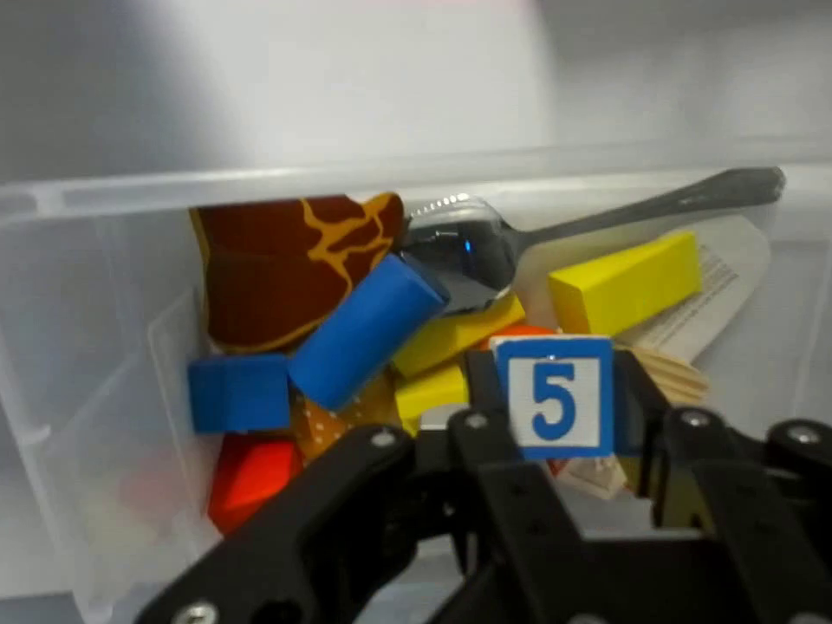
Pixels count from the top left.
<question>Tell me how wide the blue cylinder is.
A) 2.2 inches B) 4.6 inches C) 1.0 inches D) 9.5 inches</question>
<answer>C) 1.0 inches</answer>
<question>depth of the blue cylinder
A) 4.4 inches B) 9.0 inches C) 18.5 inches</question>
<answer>B) 9.0 inches</answer>
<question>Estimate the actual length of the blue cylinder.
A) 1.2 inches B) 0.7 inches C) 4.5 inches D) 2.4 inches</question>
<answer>D) 2.4 inches</answer>
